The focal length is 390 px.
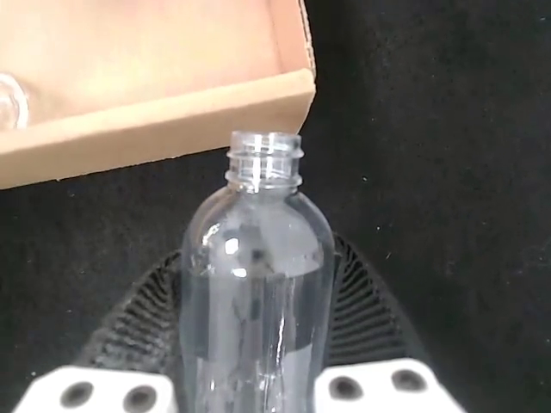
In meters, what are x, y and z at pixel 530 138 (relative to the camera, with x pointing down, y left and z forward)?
(-0.026, -0.110, 0.165)

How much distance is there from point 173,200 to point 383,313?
10.2 cm

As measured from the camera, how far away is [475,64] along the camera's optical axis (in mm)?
166

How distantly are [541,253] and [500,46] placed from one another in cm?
8.9

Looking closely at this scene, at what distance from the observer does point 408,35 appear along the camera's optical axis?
0.167 meters

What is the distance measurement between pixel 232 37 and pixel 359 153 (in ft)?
0.234

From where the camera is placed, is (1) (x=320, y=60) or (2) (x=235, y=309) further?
(1) (x=320, y=60)

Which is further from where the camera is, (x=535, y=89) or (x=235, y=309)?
(x=535, y=89)

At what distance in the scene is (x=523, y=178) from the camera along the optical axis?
16.5cm

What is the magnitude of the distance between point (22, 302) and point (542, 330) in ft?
0.711

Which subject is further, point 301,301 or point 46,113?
point 46,113

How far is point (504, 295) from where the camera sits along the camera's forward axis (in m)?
0.163

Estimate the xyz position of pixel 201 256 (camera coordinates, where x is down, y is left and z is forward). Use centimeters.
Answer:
(1.5, 1.9, 10.8)

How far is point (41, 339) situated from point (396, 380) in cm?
14.6

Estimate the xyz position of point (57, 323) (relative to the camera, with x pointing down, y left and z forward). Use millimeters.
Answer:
(51, 88, 161)

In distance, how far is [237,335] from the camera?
10.4 cm

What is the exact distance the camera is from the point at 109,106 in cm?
16.1

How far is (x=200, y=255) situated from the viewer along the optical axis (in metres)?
0.108

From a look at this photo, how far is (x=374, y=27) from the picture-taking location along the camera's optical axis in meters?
0.167

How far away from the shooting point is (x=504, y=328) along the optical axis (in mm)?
162

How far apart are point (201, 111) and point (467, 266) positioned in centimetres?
12.6
